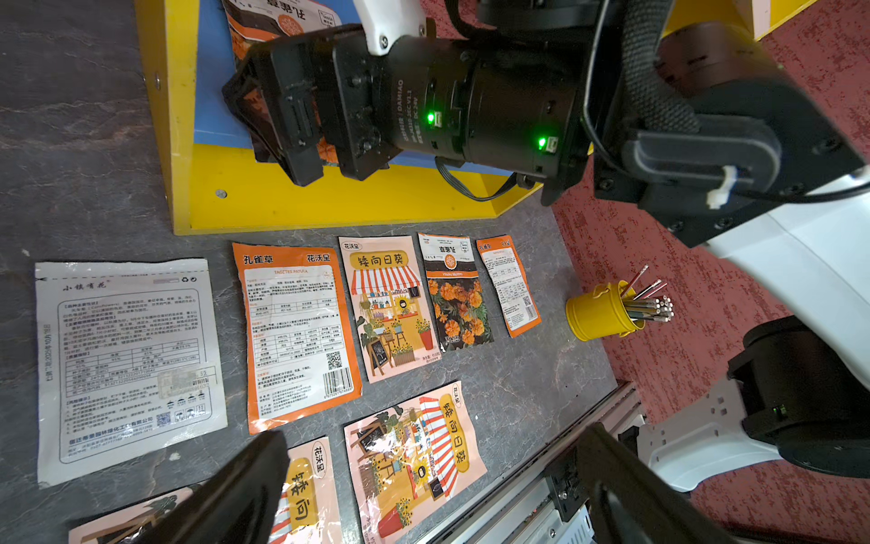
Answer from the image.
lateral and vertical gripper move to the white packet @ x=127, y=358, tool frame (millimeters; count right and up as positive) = [-238, -77]
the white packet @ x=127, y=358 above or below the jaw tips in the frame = above
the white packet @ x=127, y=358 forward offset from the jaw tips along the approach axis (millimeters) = 122
